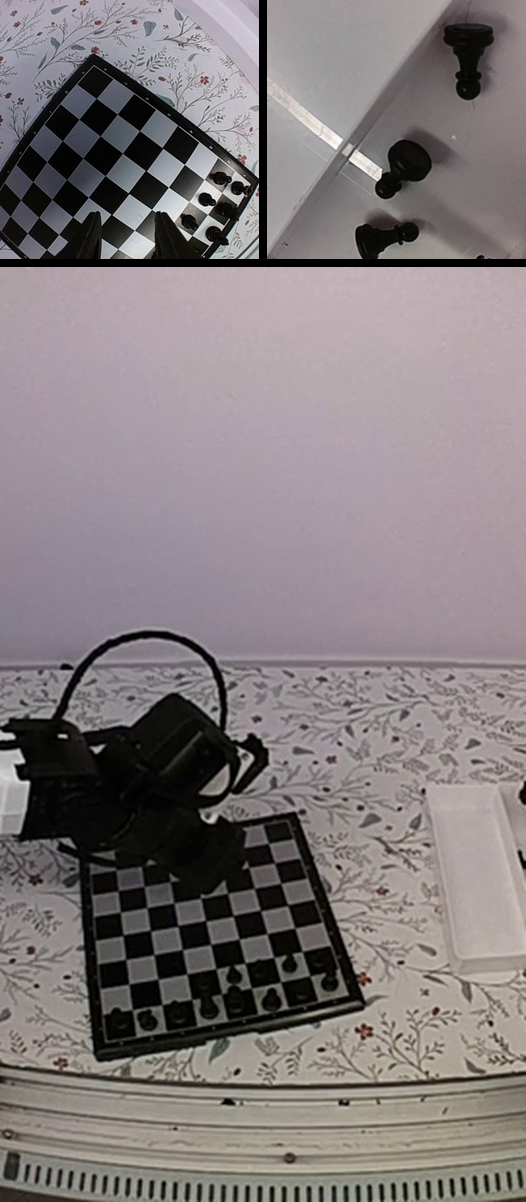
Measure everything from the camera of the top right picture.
How far into the scene is the tray at column 289, row 35, counting from the camera in m? Digits only. 0.113
What's the camera depth reading for the spot at pixel column 490, row 211 in m? Digits only. 0.114
What's the depth of the spot at pixel column 368, row 83 in this frame in m? Digits only. 0.112
The tray at column 289, row 35 and the spot at pixel column 498, row 85: distance in m? Digits only. 0.080
distance from camera to the spot at pixel column 340, row 129 in m? Digits only. 0.119
